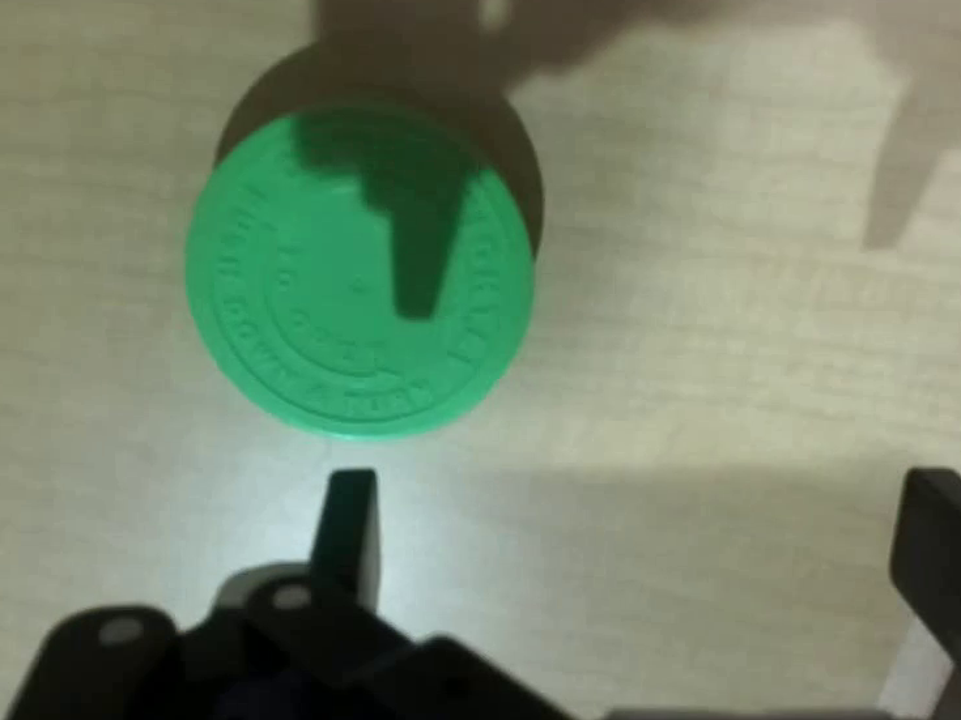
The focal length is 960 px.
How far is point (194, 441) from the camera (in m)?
0.226
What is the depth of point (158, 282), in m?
0.211
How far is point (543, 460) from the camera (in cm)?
23.0
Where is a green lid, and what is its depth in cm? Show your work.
Position in the image: (360, 273)
Edge pixels: (186, 271), (532, 271)
Size in pixels = 532 − 186 = 346 px
Actual size ≈ 7.0 cm
Depth = focal length × actual size / size in pixels = 960 × 7.0 / 346 = 19.4 cm
